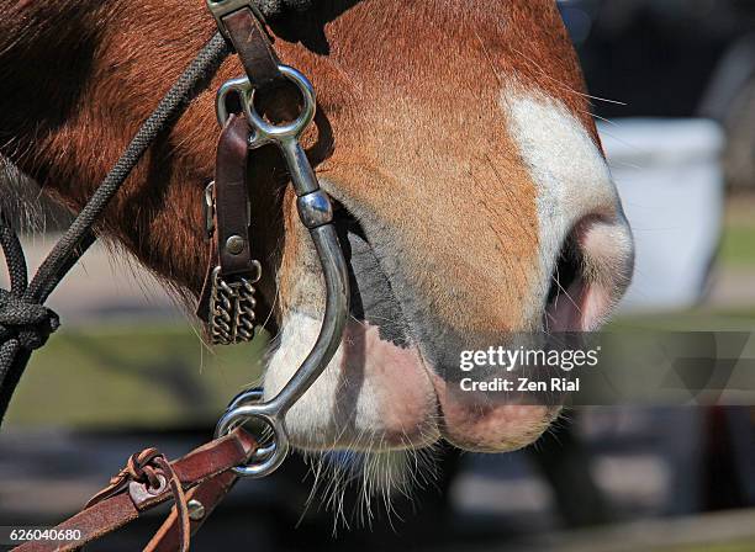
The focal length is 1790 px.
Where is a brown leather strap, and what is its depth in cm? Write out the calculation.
Position in the image: (228, 211)
Endpoints: (206, 319), (236, 115)
Apparent size = √((236 - 206)² + (319 - 115)²) = 206 px
True size ≈ 10.4 cm
Depth = focal length · true size / apparent size = 1790 · 10.4 / 206 = 90.4 cm
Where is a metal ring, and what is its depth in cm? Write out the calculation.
Position in the image: (284, 128)
Endpoints: (254, 139), (311, 84)
Apparent size = √((311 - 254)² + (139 - 84)²) = 79 px
True size ≈ 3.9 cm
Depth = focal length · true size / apparent size = 1790 · 3.9 / 79 = 88.4 cm
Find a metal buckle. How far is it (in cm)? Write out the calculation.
Position in the image: (209, 211)
Endpoints: (209, 240), (210, 182)
Apparent size = √((210 - 209)² + (240 - 182)²) = 58 px
True size ≈ 3.0 cm
Depth = focal length · true size / apparent size = 1790 · 3.0 / 58 = 92.6 cm
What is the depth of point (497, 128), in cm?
89.5
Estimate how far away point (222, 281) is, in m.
0.916
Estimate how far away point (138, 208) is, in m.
0.952
